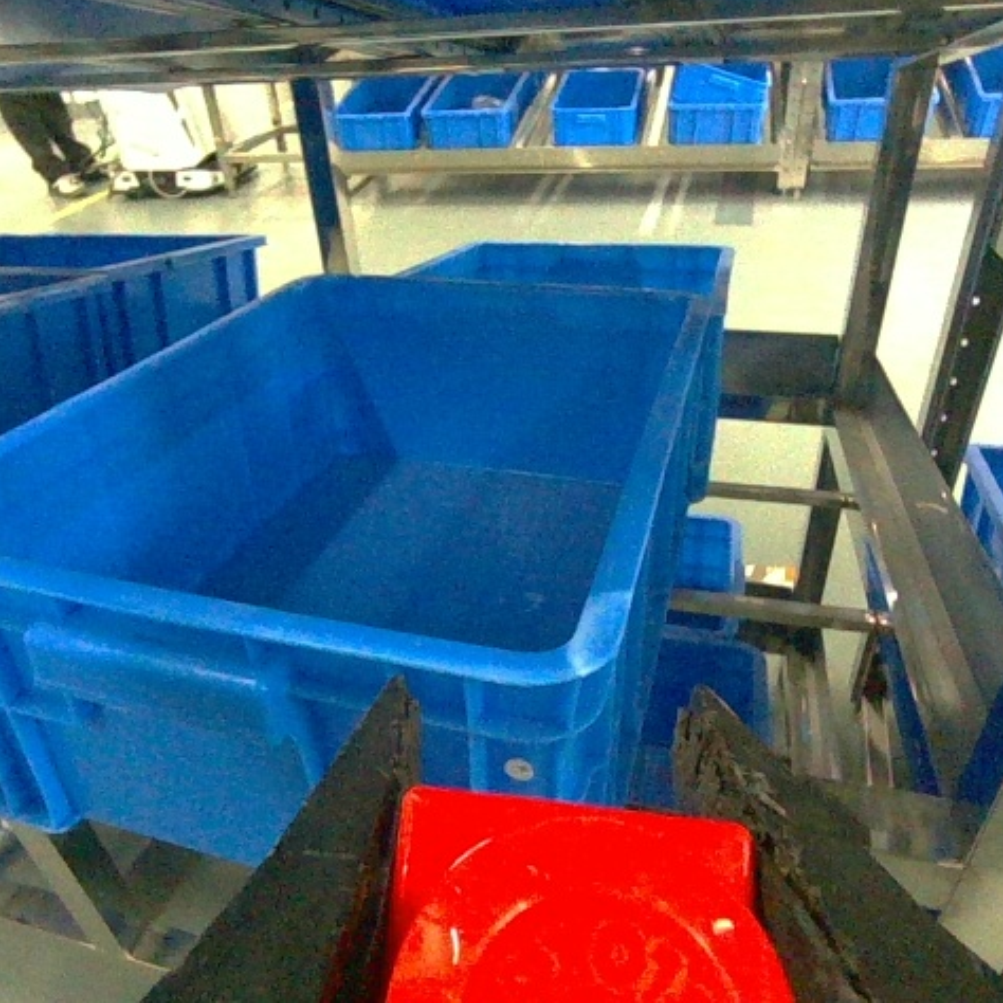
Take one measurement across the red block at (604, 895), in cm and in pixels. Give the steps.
Physical size ≈ 3.0 cm
Edges: (390, 895), (756, 895)
Apparent size = 756 - 390 = 366 px
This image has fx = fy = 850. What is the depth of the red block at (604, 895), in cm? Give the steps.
Distance from the camera = focal length · physical size / apparent size = 850 · 3.0 / 366 = 7.0 cm
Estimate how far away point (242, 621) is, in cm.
28.1
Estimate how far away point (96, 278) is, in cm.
84.8
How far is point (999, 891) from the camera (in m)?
0.417
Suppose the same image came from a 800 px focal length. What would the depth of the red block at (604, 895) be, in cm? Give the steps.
Distance from the camera = focal length · physical size / apparent size = 800 · 3.0 / 366 = 6.6 cm
